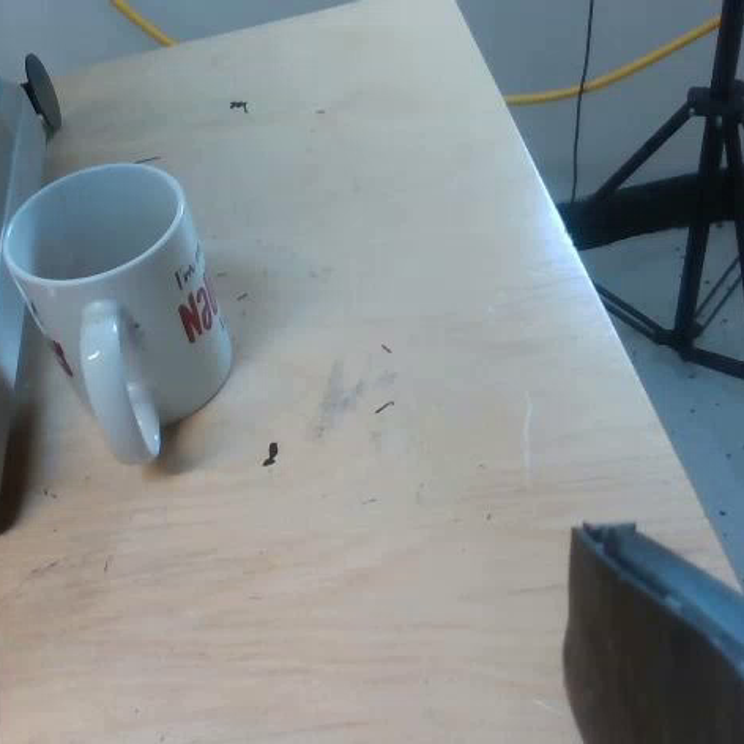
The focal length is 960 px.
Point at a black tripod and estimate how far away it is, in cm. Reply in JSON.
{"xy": [699, 208], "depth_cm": 129.6}
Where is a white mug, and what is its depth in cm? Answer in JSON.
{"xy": [125, 300], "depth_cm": 39.6}
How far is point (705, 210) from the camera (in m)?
1.296
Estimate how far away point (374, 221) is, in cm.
52.8
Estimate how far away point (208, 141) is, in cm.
61.6
